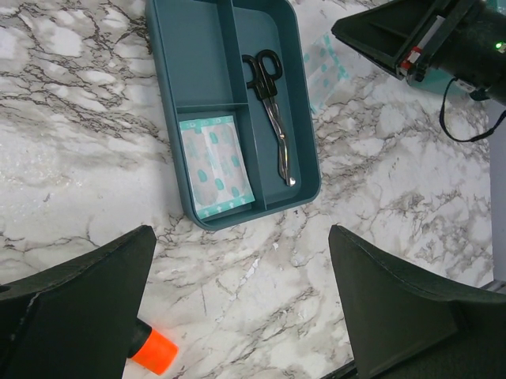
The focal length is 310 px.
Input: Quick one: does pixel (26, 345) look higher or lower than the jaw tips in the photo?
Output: Pixel (26, 345) is lower in the photo.
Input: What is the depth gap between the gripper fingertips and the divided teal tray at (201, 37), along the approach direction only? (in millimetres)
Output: 218 millimetres.
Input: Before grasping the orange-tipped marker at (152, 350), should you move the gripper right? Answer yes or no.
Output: No
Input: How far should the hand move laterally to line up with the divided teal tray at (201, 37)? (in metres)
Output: Looks like 0.044 metres to the left.
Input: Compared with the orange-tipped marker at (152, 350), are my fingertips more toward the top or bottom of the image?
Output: The fingertips are closer to the top edge than the orange-tipped marker at (152, 350).
